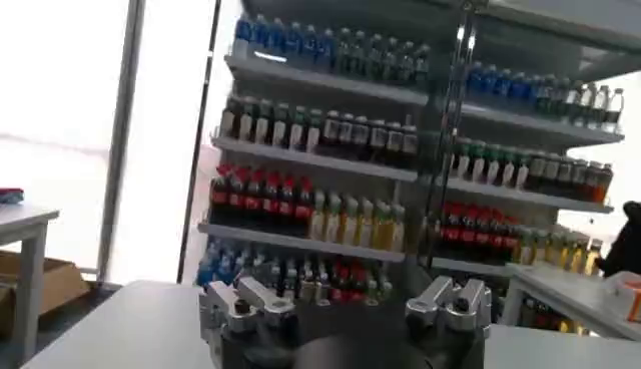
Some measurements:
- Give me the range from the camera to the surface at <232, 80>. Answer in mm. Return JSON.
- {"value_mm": 1597}
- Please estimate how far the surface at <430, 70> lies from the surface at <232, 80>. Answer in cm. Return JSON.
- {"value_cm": 92.4}
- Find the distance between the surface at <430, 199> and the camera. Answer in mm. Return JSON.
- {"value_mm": 1327}
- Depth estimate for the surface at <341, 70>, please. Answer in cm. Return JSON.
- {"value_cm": 145.8}
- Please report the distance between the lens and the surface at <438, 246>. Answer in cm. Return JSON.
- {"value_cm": 149.3}
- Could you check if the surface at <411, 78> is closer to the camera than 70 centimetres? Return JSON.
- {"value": false}
